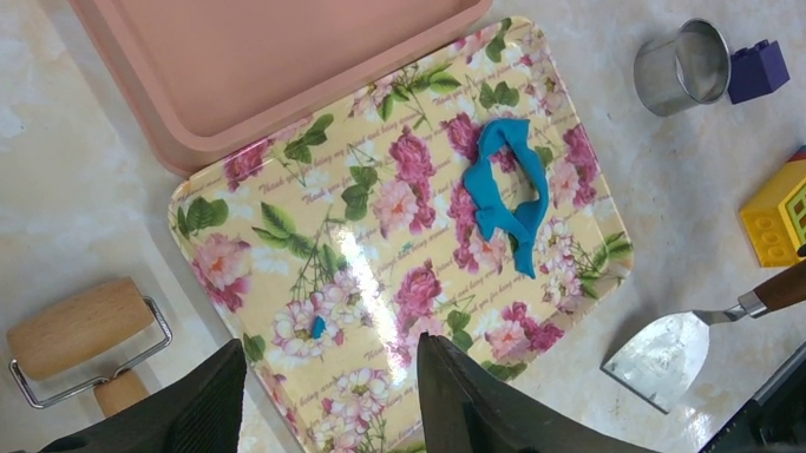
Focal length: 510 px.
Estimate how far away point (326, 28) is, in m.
0.298
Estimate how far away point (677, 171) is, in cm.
44.5
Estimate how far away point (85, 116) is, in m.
0.261
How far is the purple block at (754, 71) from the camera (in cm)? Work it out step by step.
Real span ≈ 4.4 cm
Opposite edges: (747, 48), (762, 95)
Span in the image = sqrt((762 - 747)^2 + (95 - 48)^2) = 49 px
Depth = focal length * real span / span in the image = 510 * 4.4 / 49 = 45.8 cm
